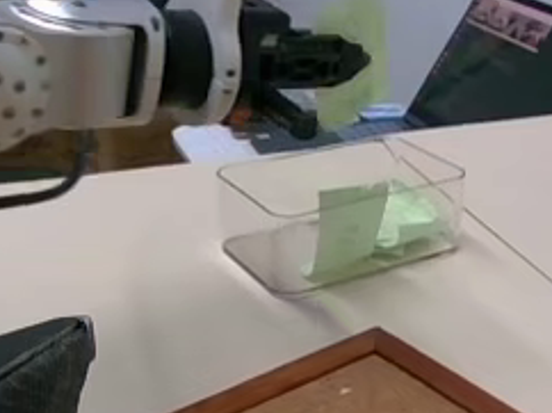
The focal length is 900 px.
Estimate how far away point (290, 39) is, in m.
0.472
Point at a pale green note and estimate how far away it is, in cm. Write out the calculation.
Position in the image: (350, 211)
Edges: (340, 276), (354, 189)
Size in the image = √((354 - 340)² + (276 - 189)²) = 88 px
Real size ≈ 5.9 cm
Depth = focal length · real size / size in the image = 900 · 5.9 / 88 = 60.3 cm
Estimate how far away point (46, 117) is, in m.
0.392
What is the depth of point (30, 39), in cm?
37.2
